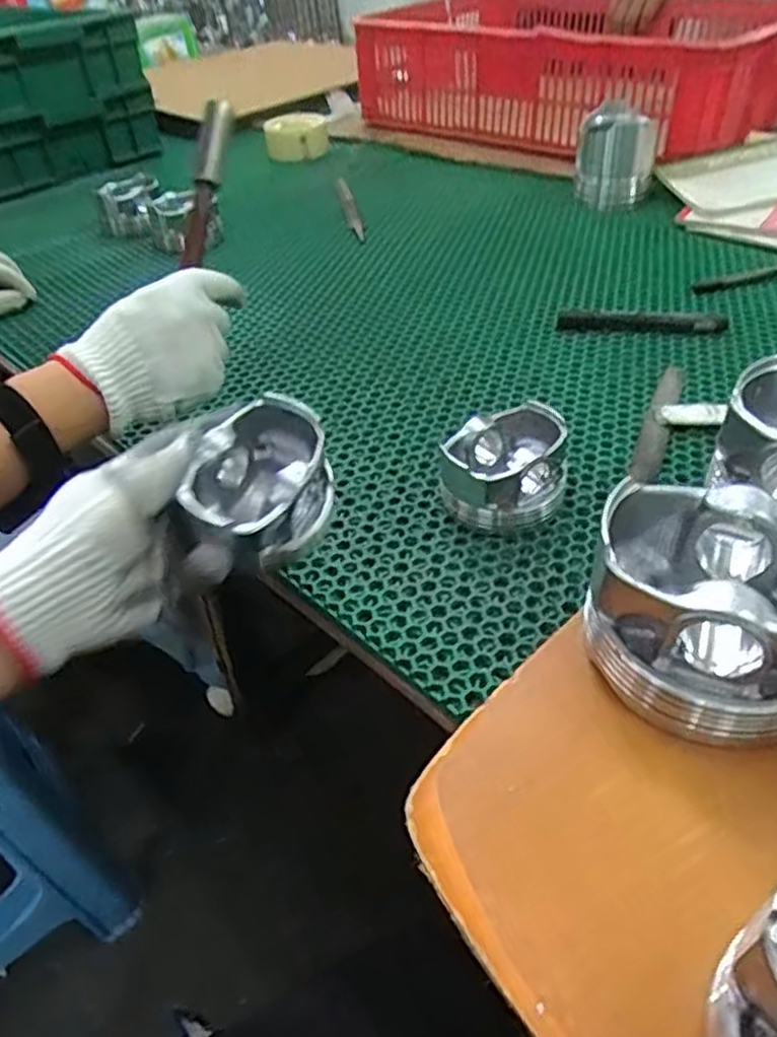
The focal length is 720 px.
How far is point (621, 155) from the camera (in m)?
0.85
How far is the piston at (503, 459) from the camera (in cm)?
47.3
